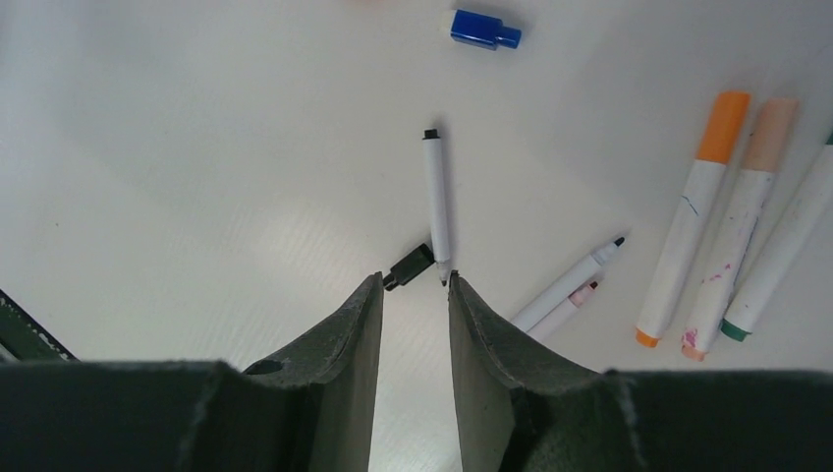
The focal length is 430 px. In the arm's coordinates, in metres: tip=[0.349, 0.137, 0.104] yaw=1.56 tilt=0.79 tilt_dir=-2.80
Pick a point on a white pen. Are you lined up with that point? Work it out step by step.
White pen: at (437, 202)
Going straight down, the gripper lands at: (470, 240)
Error right in the image: about -0.017 m
Error up in the image: about 0.022 m
Image right, in the arm's axes = (cos(yaw), sin(yaw)) = (cos(1.56), sin(1.56)) = (0.011, 1.000)
Image up, in the arm's axes = (-sin(yaw), cos(yaw)) = (-1.000, 0.011)
Move = error right * image right + error up * image up = -0.017 * (0.011, 1.000) + 0.022 * (-1.000, 0.011) = (-0.022, -0.017) m
New position = tip + move = (0.349, 0.137) + (-0.022, -0.017) = (0.327, 0.120) m
Distance to move = sqrt((-0.022)^2 + (-0.017)^2) = 0.028 m
Lined up (within 0.02 m)? 0.028 >= 0.02, so no
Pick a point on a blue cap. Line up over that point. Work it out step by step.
Blue cap: at (483, 29)
Going straight down, the gripper lands at: (470, 240)
Error right in the image: about 0.007 m
Error up in the image: about 0.106 m
Image right, in the arm's axes = (cos(yaw), sin(yaw)) = (cos(1.56), sin(1.56)) = (0.011, 1.000)
Image up, in the arm's axes = (-sin(yaw), cos(yaw)) = (-1.000, 0.011)
Move = error right * image right + error up * image up = 0.007 * (0.011, 1.000) + 0.106 * (-1.000, 0.011) = (-0.106, 0.008) m
New position = tip + move = (0.349, 0.137) + (-0.106, 0.008) = (0.243, 0.145) m
Distance to move = sqrt((-0.106)^2 + 0.008^2) = 0.106 m
Lined up to begin with (within 0.02 m)? 0.106 >= 0.02, so no
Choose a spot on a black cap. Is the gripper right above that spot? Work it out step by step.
Black cap: at (410, 266)
Going straight down, the gripper lands at: (470, 240)
Error right in the image: about -0.032 m
Error up in the image: about -0.015 m
Image right, in the arm's axes = (cos(yaw), sin(yaw)) = (cos(1.56), sin(1.56)) = (0.011, 1.000)
Image up, in the arm's axes = (-sin(yaw), cos(yaw)) = (-1.000, 0.011)
Move = error right * image right + error up * image up = -0.032 * (0.011, 1.000) + (-0.015) * (-1.000, 0.011) = (0.015, -0.032) m
New position = tip + move = (0.349, 0.137) + (0.015, -0.032) = (0.364, 0.105) m
Distance to move = sqrt(0.015^2 + (-0.032)^2) = 0.035 m
Lined up (within 0.02 m)? 0.035 >= 0.02, so no
